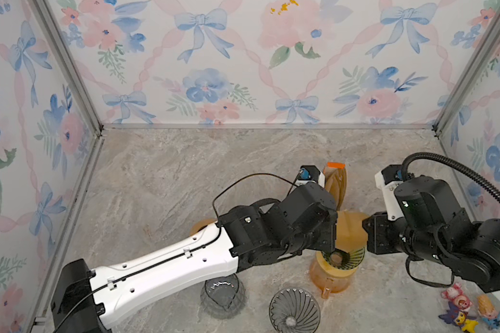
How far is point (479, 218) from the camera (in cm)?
107.5
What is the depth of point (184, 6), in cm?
97.0
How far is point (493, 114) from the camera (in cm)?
104.0
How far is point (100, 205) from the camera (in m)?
1.041
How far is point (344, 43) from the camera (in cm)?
105.3
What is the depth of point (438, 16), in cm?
98.1
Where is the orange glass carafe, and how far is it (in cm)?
(328, 279), 83.4 cm
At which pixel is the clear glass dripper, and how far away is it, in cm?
(296, 314), 82.3 cm
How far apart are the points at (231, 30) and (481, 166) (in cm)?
84.6
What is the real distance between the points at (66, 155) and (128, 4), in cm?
48.4
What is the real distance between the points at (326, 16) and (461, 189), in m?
0.687
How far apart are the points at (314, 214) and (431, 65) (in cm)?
84.3
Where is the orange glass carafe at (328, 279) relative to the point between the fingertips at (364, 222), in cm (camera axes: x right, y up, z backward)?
-4.0, -15.4, -13.4
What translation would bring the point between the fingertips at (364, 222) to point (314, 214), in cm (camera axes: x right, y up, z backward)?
-13.2, 4.2, 18.2
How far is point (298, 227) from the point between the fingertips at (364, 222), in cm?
22.9
